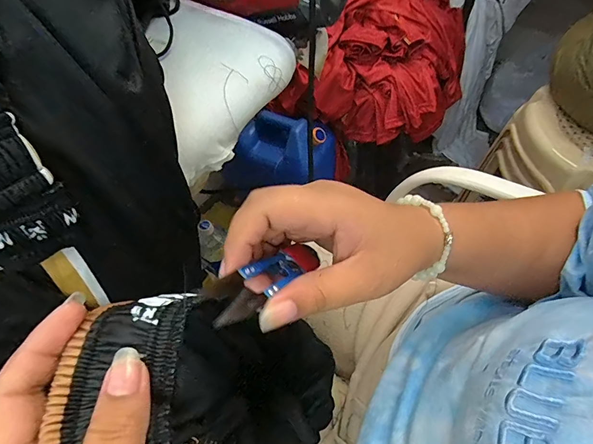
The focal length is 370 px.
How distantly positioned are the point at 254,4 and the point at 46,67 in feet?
1.07

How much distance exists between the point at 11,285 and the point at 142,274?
0.10m

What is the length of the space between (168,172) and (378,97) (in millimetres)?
598

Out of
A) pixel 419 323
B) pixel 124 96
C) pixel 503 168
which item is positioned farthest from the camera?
pixel 503 168

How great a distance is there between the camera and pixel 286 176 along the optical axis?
0.90m

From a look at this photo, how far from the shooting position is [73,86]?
0.28 metres

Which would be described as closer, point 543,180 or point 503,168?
point 543,180

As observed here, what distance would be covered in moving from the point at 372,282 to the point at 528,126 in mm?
664

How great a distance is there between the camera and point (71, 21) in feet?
0.90

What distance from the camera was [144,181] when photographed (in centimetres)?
34.0

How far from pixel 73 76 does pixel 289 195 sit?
8.13 inches

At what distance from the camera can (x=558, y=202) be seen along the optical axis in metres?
0.28

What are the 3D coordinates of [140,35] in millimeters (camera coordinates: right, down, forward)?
(-130, -157, 324)

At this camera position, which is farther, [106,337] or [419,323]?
[419,323]

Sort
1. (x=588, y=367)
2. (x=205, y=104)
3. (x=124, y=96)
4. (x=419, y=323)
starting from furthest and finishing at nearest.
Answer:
(x=205, y=104) > (x=419, y=323) > (x=124, y=96) > (x=588, y=367)

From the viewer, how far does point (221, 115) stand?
426mm

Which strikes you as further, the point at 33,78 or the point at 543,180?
the point at 543,180

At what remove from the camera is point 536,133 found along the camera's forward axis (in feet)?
2.17

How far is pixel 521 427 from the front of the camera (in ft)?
0.53

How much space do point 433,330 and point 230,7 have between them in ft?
1.64

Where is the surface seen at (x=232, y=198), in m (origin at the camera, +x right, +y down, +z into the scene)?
(-0.179, -0.068, 1.072)

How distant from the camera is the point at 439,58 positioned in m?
0.86

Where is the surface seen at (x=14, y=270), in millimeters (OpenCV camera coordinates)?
(-201, 35, 284)
